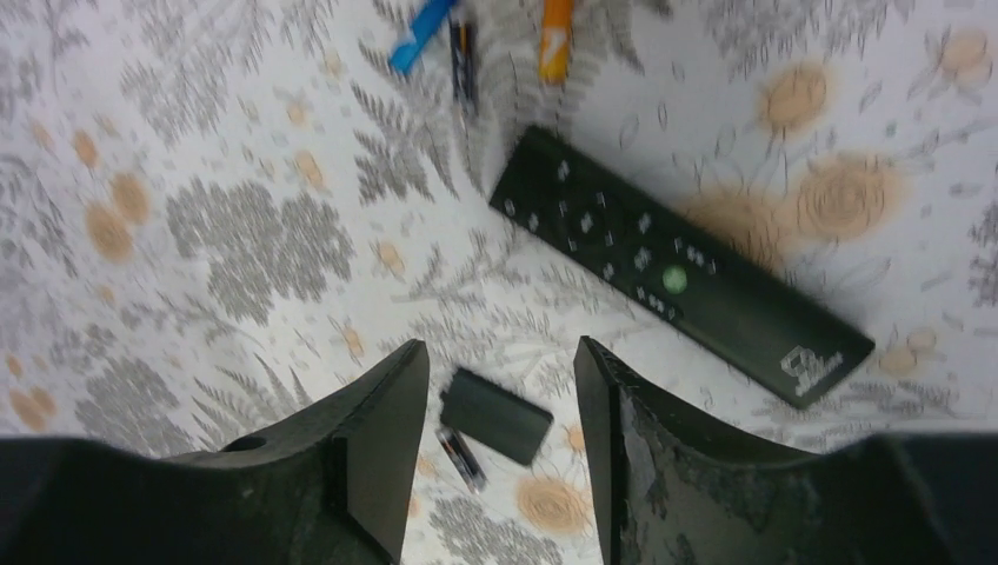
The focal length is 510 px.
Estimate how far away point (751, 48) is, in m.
0.170
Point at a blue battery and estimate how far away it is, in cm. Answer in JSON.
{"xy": [420, 35], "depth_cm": 19.8}
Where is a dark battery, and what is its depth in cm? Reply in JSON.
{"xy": [463, 47], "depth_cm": 19.6}
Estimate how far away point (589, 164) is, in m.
0.193
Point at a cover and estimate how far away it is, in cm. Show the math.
Pixel: (494, 416)
Edge pixels: (443, 390), (541, 441)
Apparent span = √((541 − 443)² + (441 − 390)²) = 110 px
True span ≈ 5.7 cm
Depth = focal length × true span / apparent span = 510 × 5.7 / 110 = 26.4 cm
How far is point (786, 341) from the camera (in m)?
0.189
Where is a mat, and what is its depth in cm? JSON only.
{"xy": [499, 353], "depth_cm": 25.5}
